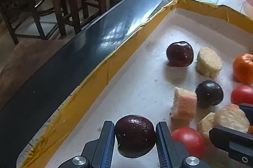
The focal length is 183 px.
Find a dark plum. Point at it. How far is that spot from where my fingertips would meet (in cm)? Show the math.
Where the fingertips would meet: at (133, 131), depth: about 13.1 cm
Dark plum: at (136, 140), depth: about 11.0 cm
Forward = object depth - fingertip depth = 11.0 - 13.1 = -2.1 cm
Right of the fingertips: about 0.1 cm
Down from the fingertips: about 0.0 cm
Distance = sqrt(forward^2 + right^2 + down^2) = sqrt((-2.1)^2 + 0.1^2 + 0.0^2) = 2.1 cm
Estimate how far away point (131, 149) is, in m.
0.111
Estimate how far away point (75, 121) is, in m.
0.133
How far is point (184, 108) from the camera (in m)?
0.144
